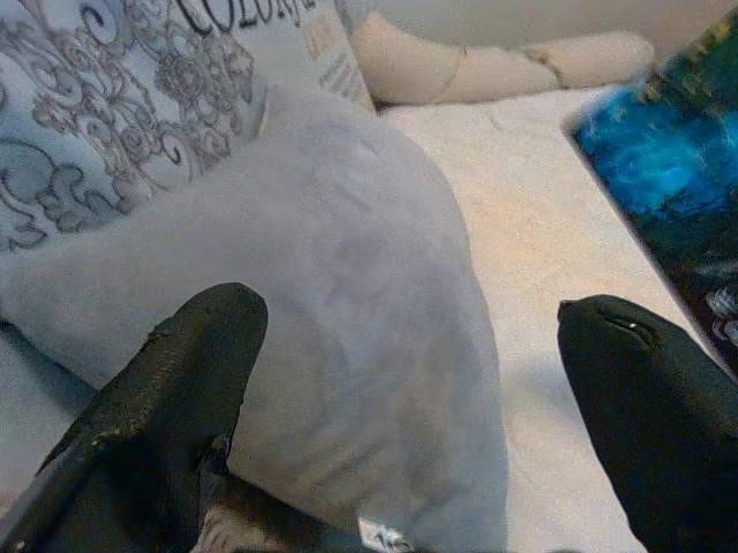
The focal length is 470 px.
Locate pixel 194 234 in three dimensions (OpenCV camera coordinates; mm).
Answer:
(-85, -21, 224)

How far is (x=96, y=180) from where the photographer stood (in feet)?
0.82

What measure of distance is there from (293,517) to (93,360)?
126 mm

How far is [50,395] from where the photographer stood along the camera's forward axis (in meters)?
0.19

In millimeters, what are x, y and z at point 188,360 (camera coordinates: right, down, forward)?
(-28, 12, 70)

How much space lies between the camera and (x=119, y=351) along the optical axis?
0.631 ft

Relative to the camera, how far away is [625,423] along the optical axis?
0.08 meters

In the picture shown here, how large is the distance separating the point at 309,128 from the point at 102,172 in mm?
144

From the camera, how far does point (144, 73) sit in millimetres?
317

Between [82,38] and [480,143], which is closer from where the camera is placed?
[82,38]

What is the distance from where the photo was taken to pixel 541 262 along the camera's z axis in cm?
52.8

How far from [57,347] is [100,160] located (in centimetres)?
11.6

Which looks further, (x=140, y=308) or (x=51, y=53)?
(x=51, y=53)

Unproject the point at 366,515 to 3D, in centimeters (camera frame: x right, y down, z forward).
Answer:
(-0.4, 11.6, 23.0)

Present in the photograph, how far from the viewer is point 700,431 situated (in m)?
0.06

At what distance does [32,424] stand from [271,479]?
100mm

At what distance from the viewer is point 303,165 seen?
29.3cm

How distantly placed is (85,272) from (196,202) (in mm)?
67

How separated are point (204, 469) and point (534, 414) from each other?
1.052 ft

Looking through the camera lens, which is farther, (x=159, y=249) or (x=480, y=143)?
(x=480, y=143)

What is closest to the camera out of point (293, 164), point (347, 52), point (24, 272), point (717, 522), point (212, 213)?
point (717, 522)

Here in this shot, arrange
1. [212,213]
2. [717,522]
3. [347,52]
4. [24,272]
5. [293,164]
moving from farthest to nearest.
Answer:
[347,52] → [293,164] → [212,213] → [24,272] → [717,522]

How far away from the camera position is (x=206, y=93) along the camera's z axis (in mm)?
388
